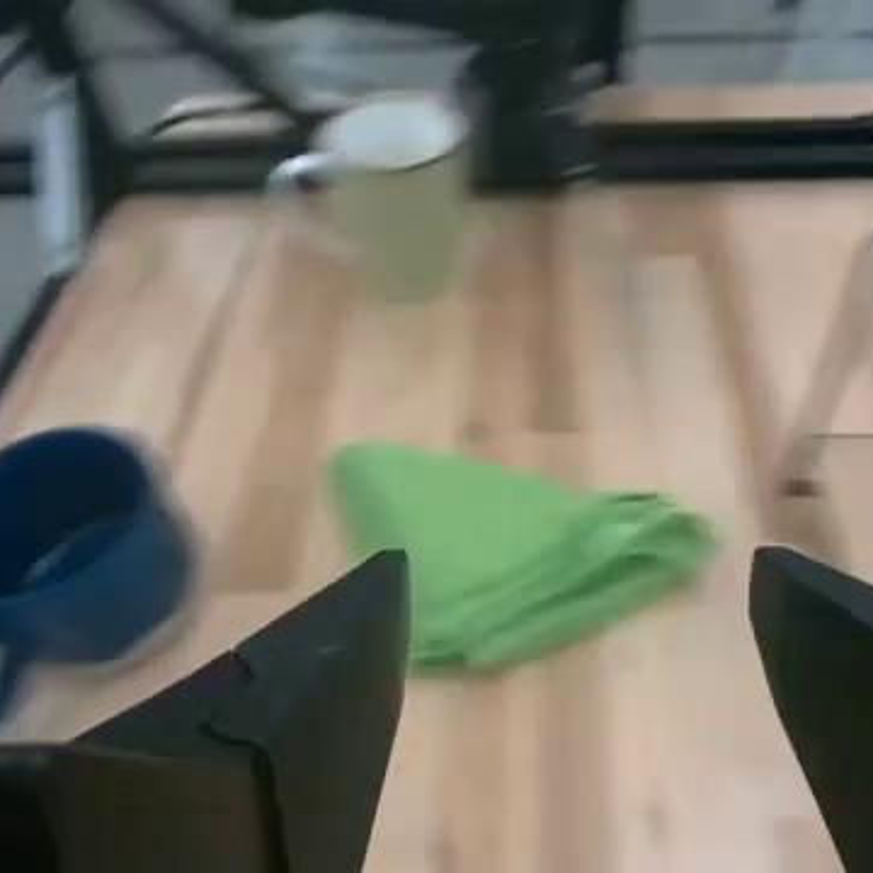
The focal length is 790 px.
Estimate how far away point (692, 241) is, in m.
0.641
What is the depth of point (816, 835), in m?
0.348
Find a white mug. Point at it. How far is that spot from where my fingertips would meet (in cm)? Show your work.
Where the fingertips would meet: pixel (580, 574), depth ≈ 10.9 cm
White mug: pixel (386, 158), depth ≈ 51.1 cm
Forward = object depth - fingertip depth = 51.1 - 10.9 = 40.2 cm
Right of the fingertips ≈ -8.7 cm
Down from the fingertips ≈ -20.2 cm
Straight-line distance = √(forward² + right² + down²) = √(40.2² + (-8.7)² + (-20.2)²) = 45.8 cm
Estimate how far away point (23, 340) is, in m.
0.580
